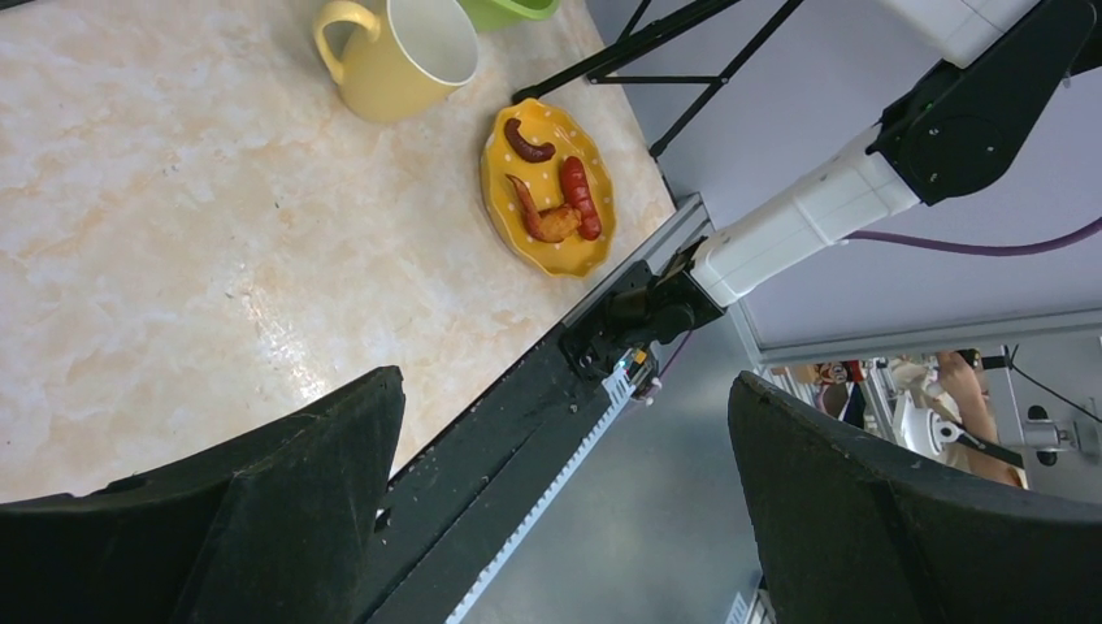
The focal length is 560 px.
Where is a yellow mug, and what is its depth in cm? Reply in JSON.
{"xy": [407, 61], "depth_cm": 39.0}
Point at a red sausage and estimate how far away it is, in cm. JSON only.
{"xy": [572, 174], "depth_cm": 61.3}
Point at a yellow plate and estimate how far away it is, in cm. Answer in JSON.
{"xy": [576, 256], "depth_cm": 62.0}
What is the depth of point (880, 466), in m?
0.084
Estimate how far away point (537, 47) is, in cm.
65.1
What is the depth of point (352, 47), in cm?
40.9
